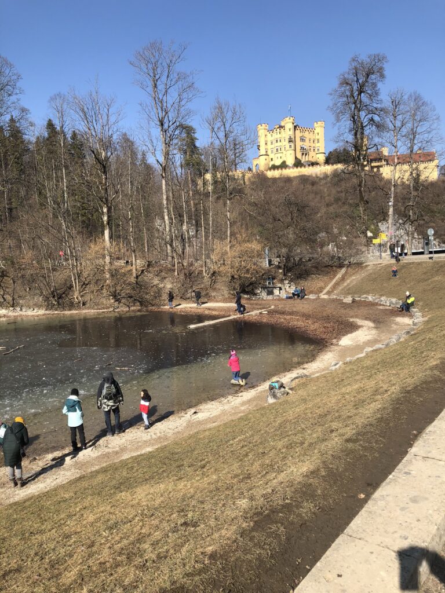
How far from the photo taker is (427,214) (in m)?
54.5

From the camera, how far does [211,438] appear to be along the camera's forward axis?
8.49 m

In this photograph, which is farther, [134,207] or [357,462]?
[134,207]

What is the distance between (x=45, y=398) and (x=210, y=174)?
113 ft

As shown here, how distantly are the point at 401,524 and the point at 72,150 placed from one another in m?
55.0

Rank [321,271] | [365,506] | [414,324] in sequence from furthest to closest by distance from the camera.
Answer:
[321,271]
[414,324]
[365,506]

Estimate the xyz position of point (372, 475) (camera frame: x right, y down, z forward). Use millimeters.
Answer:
(2146, 2551, 5152)

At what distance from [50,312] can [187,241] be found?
16.0 metres

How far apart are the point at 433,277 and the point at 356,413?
81.2 feet

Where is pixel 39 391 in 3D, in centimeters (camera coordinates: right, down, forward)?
(-747, 389, 1474)

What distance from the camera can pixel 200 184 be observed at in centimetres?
4878

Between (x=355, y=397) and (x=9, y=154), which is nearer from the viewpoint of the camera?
(x=355, y=397)

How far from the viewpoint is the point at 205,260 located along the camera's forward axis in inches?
1743

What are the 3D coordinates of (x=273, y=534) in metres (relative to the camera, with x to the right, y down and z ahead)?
(0.58, 2.68, 4.06)

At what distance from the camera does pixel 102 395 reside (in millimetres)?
10906

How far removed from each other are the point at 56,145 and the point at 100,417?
4091cm

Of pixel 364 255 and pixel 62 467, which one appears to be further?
pixel 364 255

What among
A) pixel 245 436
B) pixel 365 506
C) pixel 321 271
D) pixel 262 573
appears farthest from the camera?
pixel 321 271

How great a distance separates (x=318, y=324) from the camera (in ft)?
78.9

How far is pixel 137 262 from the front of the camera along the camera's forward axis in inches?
1726

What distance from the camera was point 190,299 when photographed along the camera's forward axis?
38.5 meters

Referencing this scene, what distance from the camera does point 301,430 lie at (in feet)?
24.1

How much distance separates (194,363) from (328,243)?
36.7 m
